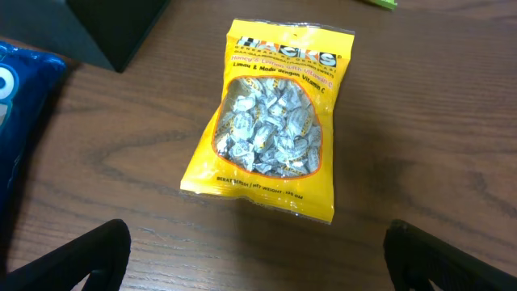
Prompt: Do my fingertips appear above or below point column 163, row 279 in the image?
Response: above

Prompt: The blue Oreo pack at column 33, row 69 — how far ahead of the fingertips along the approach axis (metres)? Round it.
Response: 0.14

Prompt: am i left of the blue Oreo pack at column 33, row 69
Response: nope

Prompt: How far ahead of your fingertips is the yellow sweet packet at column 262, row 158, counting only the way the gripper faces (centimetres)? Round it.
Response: 9

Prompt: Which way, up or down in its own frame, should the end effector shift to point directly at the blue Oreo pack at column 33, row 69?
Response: up

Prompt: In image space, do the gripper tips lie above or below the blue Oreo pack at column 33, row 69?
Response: below

